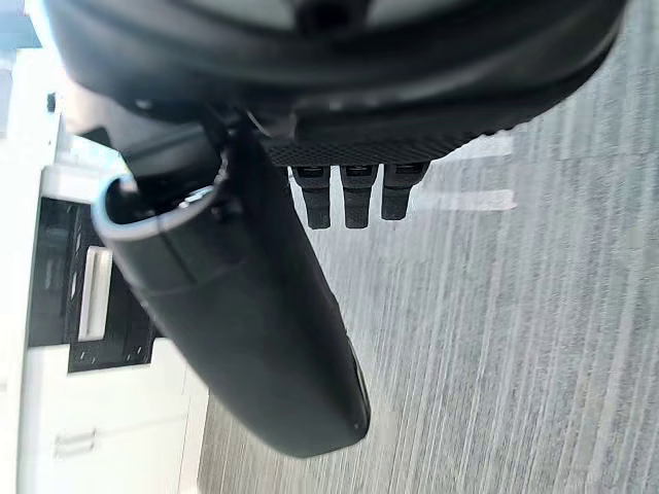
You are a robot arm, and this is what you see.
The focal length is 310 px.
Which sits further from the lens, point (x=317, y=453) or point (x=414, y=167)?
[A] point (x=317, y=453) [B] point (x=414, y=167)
[B]
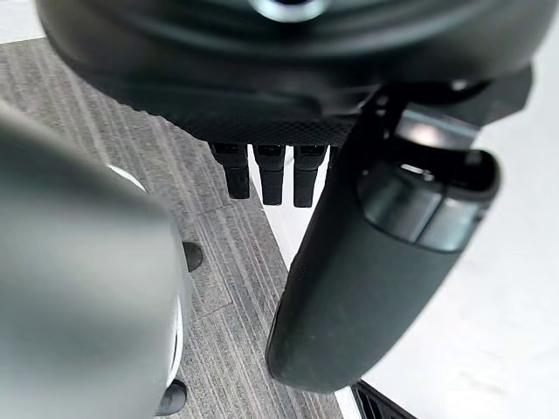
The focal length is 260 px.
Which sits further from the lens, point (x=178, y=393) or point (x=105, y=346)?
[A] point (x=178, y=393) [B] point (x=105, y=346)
[A]
